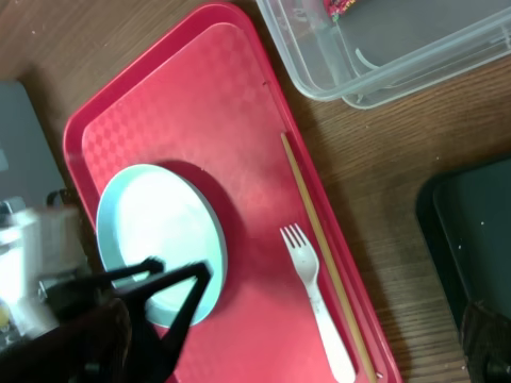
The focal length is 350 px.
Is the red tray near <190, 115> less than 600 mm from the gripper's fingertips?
yes
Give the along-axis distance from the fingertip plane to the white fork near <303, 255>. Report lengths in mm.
about 190 mm
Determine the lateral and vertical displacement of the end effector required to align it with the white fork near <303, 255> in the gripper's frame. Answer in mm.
right 7 mm, then down 114 mm
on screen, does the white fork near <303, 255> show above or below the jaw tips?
above
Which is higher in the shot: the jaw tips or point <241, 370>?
the jaw tips
